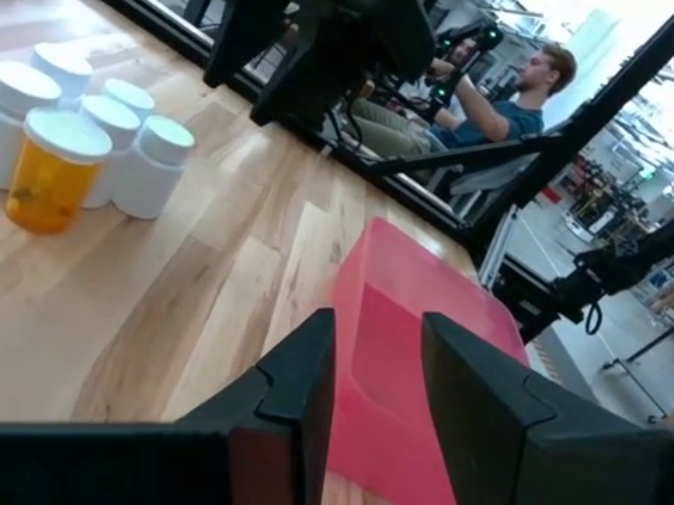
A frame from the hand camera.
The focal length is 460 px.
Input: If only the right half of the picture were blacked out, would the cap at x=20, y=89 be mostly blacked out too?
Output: no
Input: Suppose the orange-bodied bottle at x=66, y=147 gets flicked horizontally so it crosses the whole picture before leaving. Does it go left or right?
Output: right
